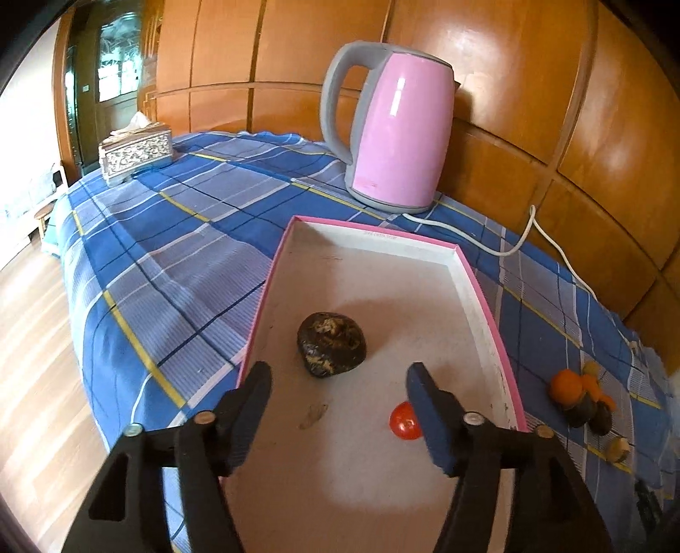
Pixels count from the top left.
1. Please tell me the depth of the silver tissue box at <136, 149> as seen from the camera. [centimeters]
I'd say 35.1 cm.
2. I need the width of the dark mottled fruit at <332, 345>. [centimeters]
Approximately 4.6 cm.
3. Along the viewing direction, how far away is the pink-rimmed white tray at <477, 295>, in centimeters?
The camera is 22.4 cm from the pink-rimmed white tray at <477, 295>.
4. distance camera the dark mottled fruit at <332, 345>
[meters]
The depth is 0.165 m.
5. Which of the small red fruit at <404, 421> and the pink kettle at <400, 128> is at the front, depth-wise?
The small red fruit.
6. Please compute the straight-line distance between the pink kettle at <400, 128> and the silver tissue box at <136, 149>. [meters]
Estimated: 0.505 m.
